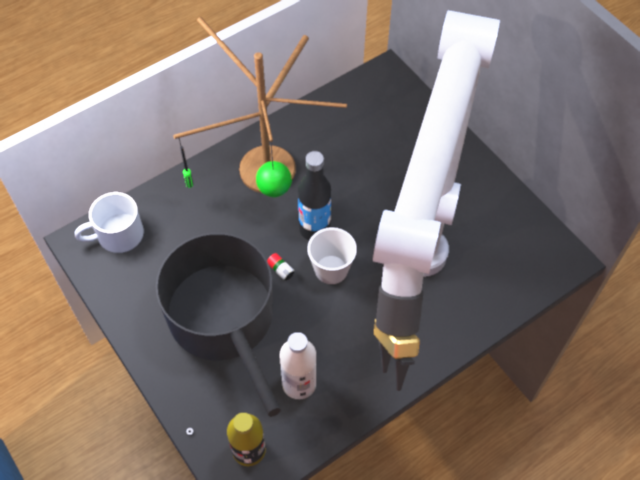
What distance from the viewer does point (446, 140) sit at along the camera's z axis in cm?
124.1

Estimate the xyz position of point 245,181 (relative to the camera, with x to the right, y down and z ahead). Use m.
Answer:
(-0.148, -0.116, 1.756)

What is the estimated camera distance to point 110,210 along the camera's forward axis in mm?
1705

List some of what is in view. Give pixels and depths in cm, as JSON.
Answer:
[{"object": "bottle", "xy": [314, 197], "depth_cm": 157.5}]

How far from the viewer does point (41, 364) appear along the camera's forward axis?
7.669 feet

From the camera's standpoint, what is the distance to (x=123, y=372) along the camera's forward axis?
232.7 cm

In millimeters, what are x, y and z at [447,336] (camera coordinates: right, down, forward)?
(231, 175, 1601)

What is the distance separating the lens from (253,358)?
144.4 centimetres

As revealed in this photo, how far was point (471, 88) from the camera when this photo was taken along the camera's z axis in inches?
50.63

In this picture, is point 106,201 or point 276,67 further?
point 276,67

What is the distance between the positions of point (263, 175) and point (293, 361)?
14.56 inches

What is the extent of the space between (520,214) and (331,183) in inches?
14.86

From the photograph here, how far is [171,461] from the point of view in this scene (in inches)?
86.92

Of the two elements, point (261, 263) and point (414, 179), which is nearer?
point (414, 179)

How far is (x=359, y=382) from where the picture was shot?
155.6 centimetres

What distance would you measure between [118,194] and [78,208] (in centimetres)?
27.0

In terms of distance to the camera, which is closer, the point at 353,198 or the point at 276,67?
the point at 353,198

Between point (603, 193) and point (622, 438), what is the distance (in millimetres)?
934
